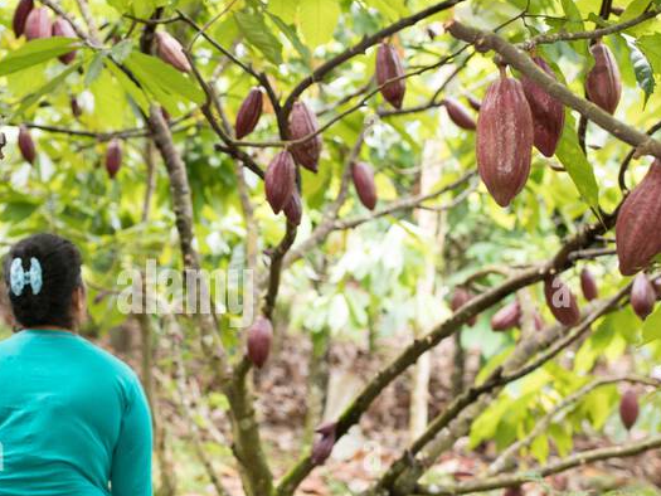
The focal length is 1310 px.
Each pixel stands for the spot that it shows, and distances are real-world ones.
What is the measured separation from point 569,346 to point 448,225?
377cm

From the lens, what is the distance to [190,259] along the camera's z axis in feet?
8.90

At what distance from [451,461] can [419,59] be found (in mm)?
4318

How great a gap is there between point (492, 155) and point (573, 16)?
68 cm

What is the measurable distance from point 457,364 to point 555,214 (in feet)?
17.4

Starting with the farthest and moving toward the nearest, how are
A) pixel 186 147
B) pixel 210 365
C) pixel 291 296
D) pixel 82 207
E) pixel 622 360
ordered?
pixel 291 296, pixel 622 360, pixel 82 207, pixel 186 147, pixel 210 365

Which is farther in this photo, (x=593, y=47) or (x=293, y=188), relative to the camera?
(x=293, y=188)

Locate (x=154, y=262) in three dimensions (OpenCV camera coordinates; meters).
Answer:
(-0.48, 0.04, 3.57)

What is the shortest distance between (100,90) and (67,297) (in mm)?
411

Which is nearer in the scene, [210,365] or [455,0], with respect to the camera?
[455,0]

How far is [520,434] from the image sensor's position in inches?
132

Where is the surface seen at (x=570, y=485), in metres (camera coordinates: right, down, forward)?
(1.30, 1.30, 7.27)

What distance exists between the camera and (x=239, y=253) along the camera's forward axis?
362 centimetres

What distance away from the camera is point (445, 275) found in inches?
344

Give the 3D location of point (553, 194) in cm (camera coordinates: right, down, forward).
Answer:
(52, -12, 318)

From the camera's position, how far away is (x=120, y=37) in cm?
227

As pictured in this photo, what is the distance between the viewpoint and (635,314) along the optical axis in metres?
2.48

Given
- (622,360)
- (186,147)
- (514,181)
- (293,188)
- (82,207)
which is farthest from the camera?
(622,360)

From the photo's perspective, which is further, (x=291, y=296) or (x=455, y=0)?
(x=291, y=296)

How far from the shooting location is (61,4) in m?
3.10

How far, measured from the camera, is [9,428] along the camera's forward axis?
218cm

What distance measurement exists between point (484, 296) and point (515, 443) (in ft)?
2.22

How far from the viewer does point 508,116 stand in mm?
1067
